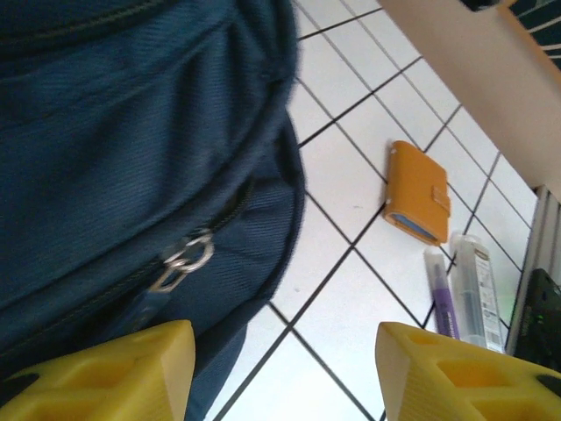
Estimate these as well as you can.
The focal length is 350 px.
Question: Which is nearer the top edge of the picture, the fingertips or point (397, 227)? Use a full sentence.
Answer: Point (397, 227) is closer to the top edge than the fingertips.

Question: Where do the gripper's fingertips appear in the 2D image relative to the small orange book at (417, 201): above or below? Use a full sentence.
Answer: The gripper's fingertips appear below the small orange book at (417, 201) in the 2D image.

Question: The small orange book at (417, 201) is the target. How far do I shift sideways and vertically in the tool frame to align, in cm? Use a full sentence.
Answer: The sideways and vertical offset from the gripper's axis to the small orange book at (417, 201) is 13.9 cm to the right and 7.5 cm down.

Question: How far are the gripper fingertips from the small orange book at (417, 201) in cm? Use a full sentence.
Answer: Right now, the small orange book at (417, 201) is 30.0 cm from the gripper tips.

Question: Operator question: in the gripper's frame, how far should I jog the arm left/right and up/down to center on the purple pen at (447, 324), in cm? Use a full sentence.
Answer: To line the gripper up with the purple pen at (447, 324) in its own frame, it should move 15.5 cm to the right and 16.4 cm down.

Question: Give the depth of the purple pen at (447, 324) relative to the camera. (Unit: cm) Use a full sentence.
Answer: From where the picture was taken, the purple pen at (447, 324) is about 32.2 cm away.

